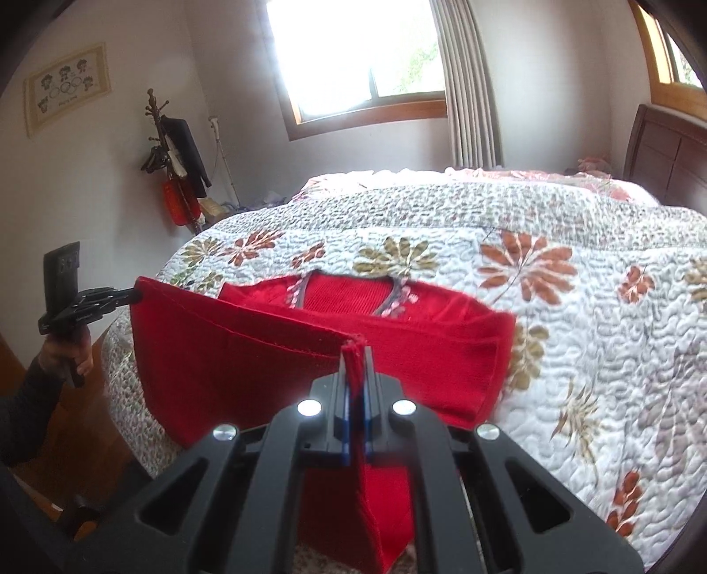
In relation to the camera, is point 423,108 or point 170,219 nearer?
point 423,108

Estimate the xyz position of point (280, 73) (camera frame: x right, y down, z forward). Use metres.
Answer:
(-0.650, -1.877, 1.730)

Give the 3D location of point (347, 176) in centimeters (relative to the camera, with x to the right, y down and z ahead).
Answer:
(-4.8, -71.1, 159.4)

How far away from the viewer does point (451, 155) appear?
1754 millimetres

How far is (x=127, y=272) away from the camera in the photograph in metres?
1.739

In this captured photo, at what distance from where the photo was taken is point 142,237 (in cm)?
183.6

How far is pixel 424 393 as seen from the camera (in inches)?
9.76

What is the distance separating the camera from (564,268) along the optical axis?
31.2 centimetres

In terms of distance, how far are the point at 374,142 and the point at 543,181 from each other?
136.5 cm

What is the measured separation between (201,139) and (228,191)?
70.1 centimetres

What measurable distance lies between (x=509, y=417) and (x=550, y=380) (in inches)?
2.46

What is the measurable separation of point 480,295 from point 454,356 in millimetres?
112

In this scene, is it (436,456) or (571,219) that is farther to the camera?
(571,219)

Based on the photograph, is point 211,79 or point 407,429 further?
point 211,79

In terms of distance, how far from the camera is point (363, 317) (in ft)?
1.144

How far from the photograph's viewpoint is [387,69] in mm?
1560

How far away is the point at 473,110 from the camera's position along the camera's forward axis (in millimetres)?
1348
